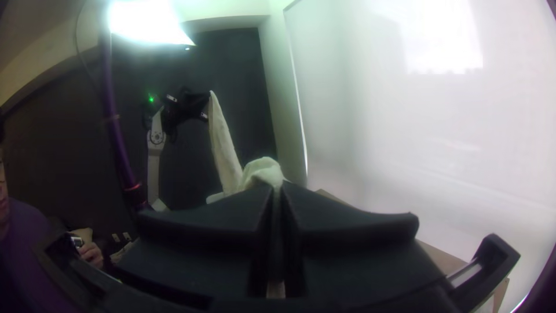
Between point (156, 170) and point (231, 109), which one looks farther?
point (231, 109)

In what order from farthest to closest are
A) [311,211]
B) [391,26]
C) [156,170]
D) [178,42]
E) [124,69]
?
[124,69] → [178,42] → [391,26] → [156,170] → [311,211]

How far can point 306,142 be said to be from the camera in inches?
59.81

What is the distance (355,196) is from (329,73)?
75.4 centimetres

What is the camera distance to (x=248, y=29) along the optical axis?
1747 millimetres

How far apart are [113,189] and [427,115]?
212.8 centimetres

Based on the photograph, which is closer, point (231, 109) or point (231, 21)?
point (231, 21)

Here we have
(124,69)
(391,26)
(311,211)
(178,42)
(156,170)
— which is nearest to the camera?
(311,211)

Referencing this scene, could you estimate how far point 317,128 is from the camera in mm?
1343

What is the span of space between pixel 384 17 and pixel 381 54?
17.3cm

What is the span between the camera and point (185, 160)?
5.270ft

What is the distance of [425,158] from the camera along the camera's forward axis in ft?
2.142

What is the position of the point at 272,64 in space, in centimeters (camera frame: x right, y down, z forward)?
(-5.4, -60.9, 170.4)

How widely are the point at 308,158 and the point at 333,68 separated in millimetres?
747

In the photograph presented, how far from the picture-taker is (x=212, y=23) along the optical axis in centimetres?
146.8

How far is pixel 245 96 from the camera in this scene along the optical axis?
1871 mm

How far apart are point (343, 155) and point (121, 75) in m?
1.857

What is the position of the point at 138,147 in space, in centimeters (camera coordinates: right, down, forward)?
(-124.7, 12.9, 144.7)

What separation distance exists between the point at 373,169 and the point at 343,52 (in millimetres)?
630

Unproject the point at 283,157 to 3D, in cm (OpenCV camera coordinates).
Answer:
(5.0, 25.2, 200.3)

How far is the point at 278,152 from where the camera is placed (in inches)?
81.45

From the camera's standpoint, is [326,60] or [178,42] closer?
[178,42]

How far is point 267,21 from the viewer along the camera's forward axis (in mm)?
1560
